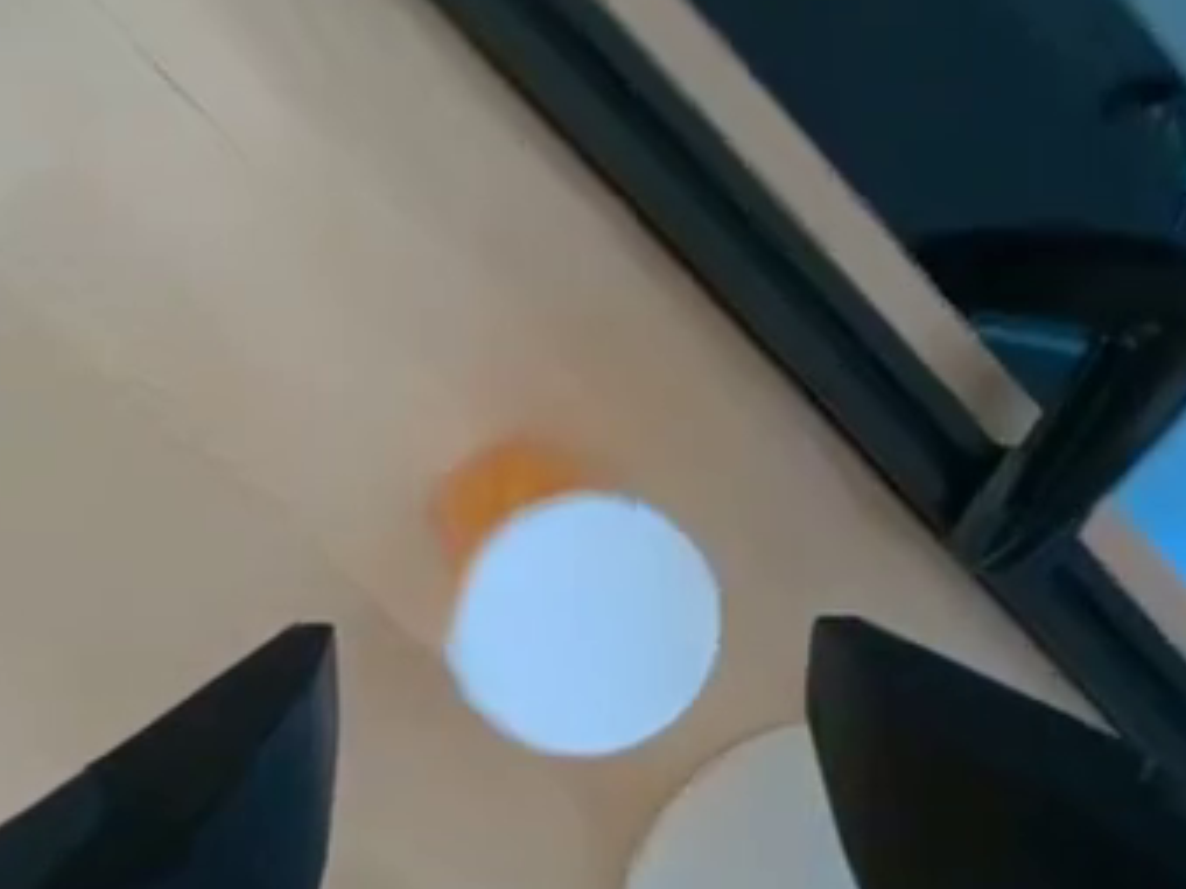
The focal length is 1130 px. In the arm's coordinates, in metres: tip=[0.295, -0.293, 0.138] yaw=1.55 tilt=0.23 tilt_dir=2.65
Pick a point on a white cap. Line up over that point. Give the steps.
White cap: pixel (582, 645)
Where the gripper would land: (448, 463)
Gap right in the picture ≈ 0.017 m
Gap up in the picture ≈ -0.023 m
Picture right, in the arm's axes = (cos(yaw), sin(yaw)) = (cos(1.55), sin(1.55)) = (0.021, 1.000)
Picture up, in the arm's axes = (-sin(yaw), cos(yaw)) = (-1.000, 0.021)
Move = gap right × picture right + gap up × picture up = 0.017 × (0.021, 1.000) + (-0.023) × (-1.000, 0.021) = (0.023, 0.017) m
Goal = tip + move = (0.295, -0.293) + (0.023, 0.017) = (0.318, -0.276) m
Length of the move = √(0.023² + 0.017²) = 0.029 m
Lined up before the move (within 0.02 m)? 0.029 ≥ 0.02, so no
